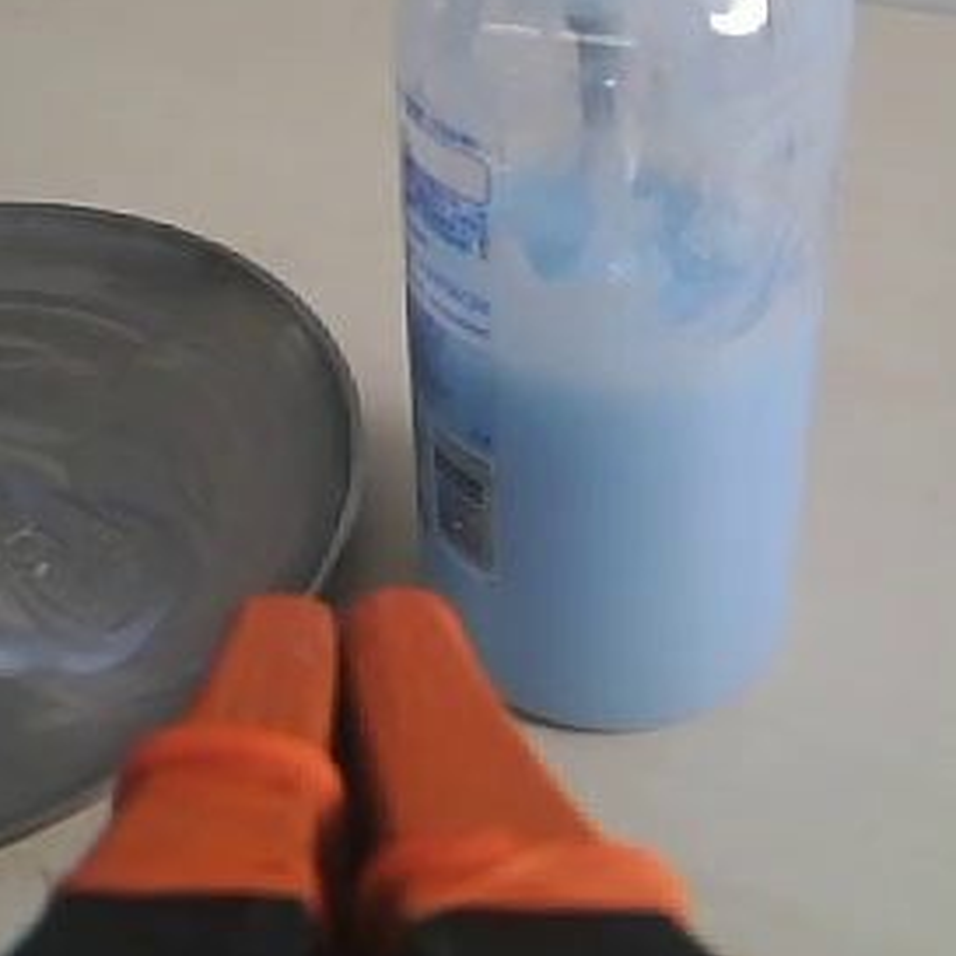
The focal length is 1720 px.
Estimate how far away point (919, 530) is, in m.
0.438
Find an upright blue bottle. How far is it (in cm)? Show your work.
Location: (618, 278)
Opposite edges: (400, 108), (847, 86)
Size in the image = √((847 − 400)² + (108 − 86)²) = 448 px
Real size ≈ 8.4 cm
Depth = focal length × real size ÷ size in the image = 1720 × 8.4 ÷ 448 = 32.2 cm
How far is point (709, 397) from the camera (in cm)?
34.0
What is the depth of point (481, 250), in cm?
33.1
